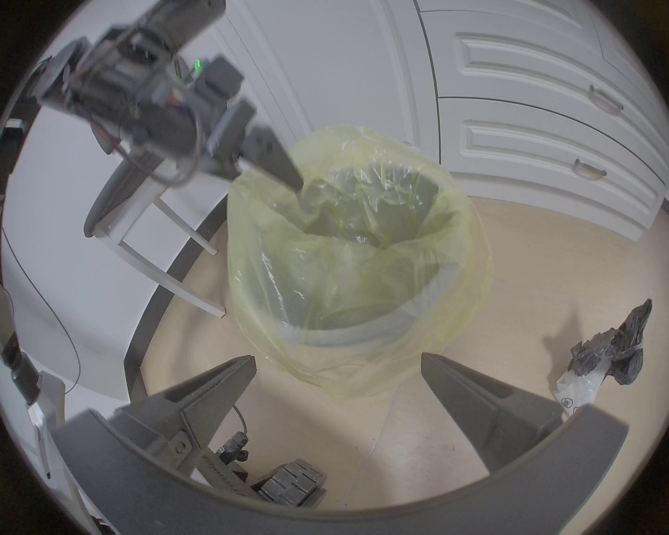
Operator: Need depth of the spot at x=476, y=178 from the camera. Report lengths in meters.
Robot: 0.361
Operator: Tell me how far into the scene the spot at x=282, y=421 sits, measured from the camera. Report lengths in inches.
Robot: 11.1
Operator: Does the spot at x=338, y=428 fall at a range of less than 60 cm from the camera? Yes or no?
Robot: Yes
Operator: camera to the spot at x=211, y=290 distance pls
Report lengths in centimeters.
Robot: 59.0
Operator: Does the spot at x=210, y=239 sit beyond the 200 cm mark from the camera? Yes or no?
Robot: No
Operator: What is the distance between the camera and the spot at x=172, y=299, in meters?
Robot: 0.683
